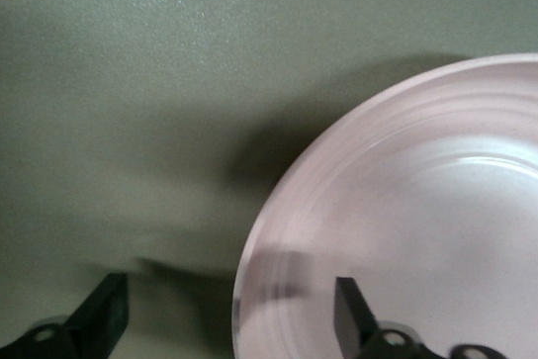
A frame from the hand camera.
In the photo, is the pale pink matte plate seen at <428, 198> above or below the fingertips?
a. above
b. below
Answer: a. above
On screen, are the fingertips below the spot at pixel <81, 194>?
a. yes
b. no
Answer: a. yes
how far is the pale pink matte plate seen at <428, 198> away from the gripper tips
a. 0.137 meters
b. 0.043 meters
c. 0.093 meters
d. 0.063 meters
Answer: c. 0.093 meters
